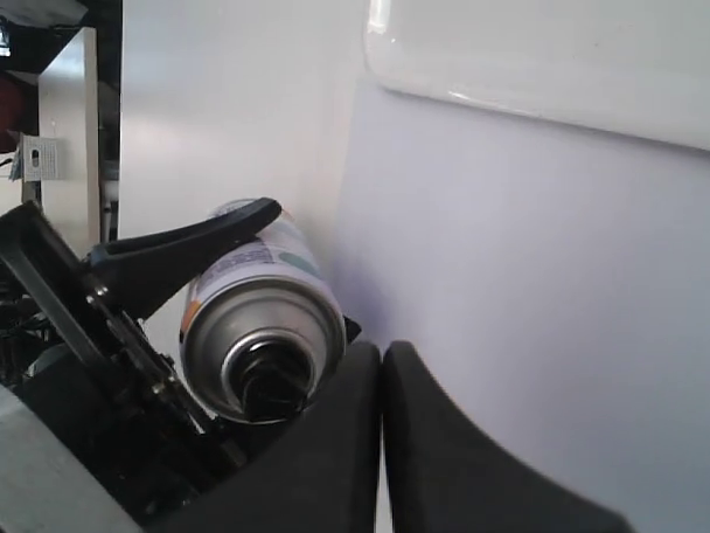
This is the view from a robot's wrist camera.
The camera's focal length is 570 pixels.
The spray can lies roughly 9 centimeters from the fingertips.
